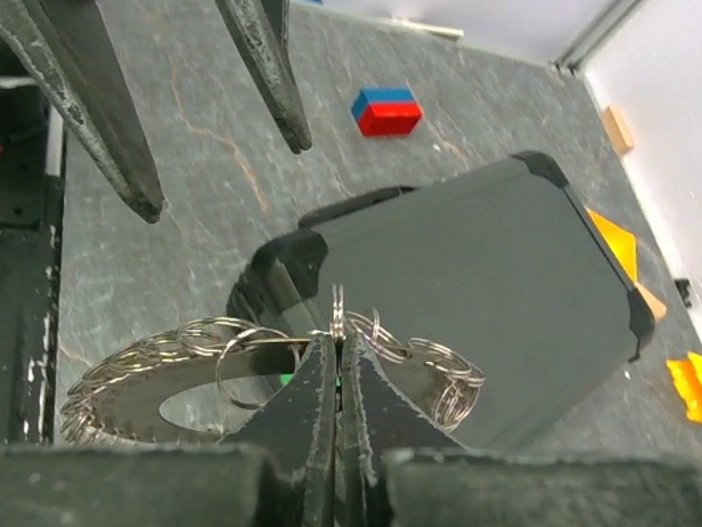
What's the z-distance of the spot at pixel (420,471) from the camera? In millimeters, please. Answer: 33 millimeters, roughly.
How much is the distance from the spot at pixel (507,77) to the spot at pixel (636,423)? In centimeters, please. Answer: Estimated: 47.5 centimeters.
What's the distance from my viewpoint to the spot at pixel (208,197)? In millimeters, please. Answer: Looks like 502 millimeters.
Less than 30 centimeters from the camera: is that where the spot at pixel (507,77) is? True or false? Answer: False
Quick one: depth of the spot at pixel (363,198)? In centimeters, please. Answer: 55.1 centimeters from the camera.
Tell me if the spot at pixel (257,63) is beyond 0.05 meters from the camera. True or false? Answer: True
